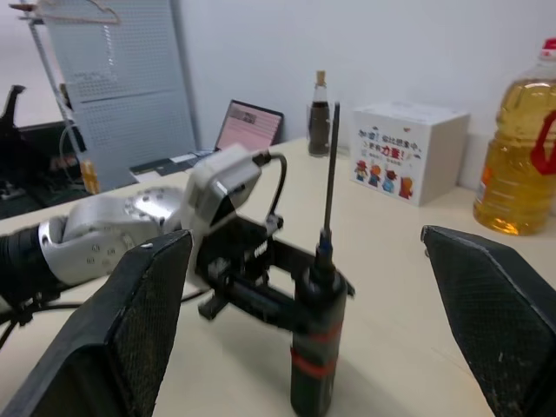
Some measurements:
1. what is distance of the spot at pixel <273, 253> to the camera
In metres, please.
0.282 metres
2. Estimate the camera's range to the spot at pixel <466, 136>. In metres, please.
0.632 metres
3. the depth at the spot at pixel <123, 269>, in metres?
0.072 metres
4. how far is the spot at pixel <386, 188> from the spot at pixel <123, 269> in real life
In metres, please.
0.630 metres
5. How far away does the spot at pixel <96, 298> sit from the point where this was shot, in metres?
0.064 metres
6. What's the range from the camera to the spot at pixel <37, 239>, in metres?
0.262 metres
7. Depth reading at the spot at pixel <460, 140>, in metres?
0.614 metres
